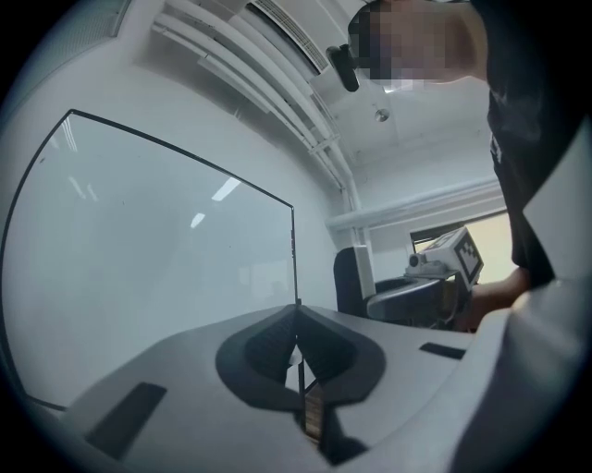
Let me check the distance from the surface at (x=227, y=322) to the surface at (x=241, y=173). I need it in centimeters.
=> Around 118.6 cm
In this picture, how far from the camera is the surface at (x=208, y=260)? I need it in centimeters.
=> Around 44.9 cm
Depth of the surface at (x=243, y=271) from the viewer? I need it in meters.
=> Around 0.556 m
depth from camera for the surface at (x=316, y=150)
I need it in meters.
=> Around 1.623 m
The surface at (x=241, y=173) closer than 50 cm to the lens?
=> No
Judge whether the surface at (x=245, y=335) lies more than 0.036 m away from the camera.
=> Yes
